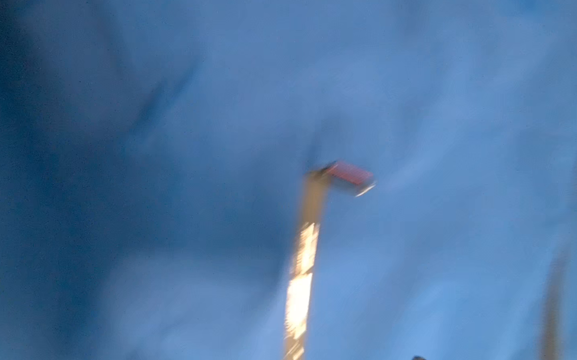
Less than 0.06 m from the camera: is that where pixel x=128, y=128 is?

No.

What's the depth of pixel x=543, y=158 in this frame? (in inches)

6.1 in.

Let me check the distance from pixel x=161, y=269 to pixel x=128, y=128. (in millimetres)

71 mm.

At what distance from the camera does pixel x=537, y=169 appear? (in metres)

0.156 m.

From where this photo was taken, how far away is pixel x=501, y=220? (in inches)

6.1 in.

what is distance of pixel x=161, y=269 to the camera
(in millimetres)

137 mm.

